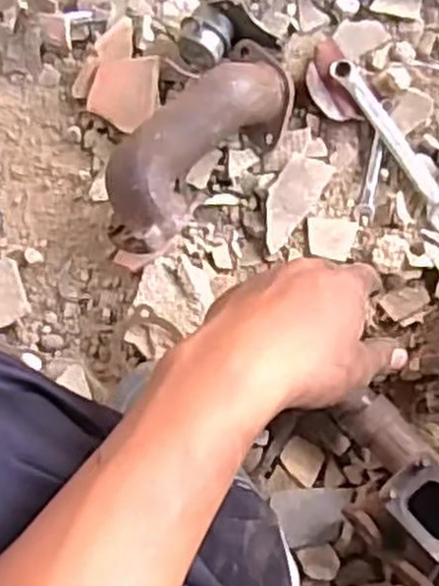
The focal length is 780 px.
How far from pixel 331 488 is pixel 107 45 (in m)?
0.534

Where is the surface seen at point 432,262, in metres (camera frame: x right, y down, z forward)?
(0.216, -0.030, 0.777)

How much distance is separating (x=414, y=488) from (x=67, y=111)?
559mm

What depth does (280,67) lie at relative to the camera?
812 millimetres

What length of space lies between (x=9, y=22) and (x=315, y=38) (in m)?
0.339

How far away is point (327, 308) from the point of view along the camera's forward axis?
15.34 inches

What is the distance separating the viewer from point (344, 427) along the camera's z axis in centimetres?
75.3

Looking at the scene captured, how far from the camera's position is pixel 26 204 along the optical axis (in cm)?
89.9

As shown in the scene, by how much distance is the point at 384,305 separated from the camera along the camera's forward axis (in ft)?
2.578

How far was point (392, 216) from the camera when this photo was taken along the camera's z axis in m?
0.813

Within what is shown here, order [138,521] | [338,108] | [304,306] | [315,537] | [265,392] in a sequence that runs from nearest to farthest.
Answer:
[138,521] → [265,392] → [304,306] → [315,537] → [338,108]

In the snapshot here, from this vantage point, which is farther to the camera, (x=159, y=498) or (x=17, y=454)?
(x=17, y=454)

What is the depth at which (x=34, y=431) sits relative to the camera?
1.198 ft

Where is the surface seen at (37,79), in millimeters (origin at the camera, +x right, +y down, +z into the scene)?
(-204, -240, 912)

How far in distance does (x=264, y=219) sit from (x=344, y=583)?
0.380 m

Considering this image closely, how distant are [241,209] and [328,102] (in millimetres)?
144

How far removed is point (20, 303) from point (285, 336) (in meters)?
0.568

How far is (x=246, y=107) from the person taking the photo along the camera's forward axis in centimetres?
76.6

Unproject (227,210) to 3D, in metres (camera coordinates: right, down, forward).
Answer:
(0.010, -0.087, 0.841)

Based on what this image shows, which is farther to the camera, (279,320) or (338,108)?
(338,108)

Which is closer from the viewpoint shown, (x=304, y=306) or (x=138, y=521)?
(x=138, y=521)

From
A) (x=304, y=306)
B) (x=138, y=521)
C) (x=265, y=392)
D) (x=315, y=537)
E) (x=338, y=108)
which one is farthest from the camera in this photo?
(x=338, y=108)

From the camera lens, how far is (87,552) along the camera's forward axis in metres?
0.303
